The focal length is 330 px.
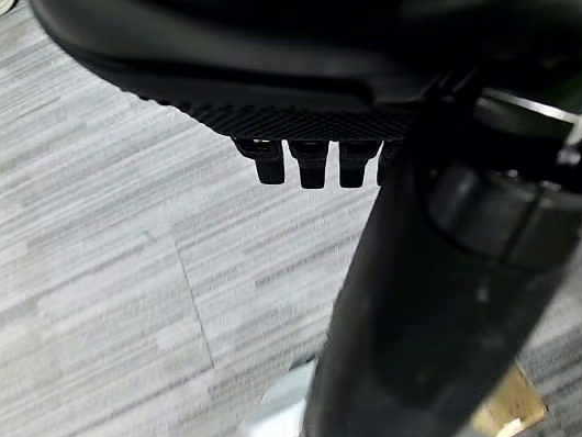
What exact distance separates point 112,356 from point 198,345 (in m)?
0.172

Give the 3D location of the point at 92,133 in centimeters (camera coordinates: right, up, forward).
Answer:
(-48.0, 20.7, 89.0)

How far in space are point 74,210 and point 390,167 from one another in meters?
0.909

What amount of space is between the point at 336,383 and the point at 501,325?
0.149 ft

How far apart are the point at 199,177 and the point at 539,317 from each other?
764 mm

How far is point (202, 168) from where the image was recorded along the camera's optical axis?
30.40 inches

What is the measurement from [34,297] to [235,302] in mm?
444

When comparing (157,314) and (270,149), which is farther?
(157,314)

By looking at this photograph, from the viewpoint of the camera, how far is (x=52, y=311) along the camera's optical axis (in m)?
0.741

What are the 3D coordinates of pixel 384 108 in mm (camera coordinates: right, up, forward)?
(16, 19, 56)

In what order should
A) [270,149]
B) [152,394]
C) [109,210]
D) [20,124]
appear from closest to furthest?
[270,149], [152,394], [109,210], [20,124]

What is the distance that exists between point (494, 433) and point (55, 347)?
806 mm

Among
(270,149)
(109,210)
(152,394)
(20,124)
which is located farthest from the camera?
(20,124)

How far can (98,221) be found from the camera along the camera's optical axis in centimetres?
79.2

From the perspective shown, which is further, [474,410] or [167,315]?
[167,315]

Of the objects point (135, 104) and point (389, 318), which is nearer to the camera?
point (389, 318)

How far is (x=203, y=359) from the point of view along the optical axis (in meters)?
0.623

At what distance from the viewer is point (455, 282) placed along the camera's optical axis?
0.153 feet

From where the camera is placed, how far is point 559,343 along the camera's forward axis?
0.486 metres

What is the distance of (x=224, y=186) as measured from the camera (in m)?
0.741

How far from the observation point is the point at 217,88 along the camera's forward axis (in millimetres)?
58

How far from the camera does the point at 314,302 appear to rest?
604mm

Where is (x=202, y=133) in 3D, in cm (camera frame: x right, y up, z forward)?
(-20.1, 19.6, 80.8)
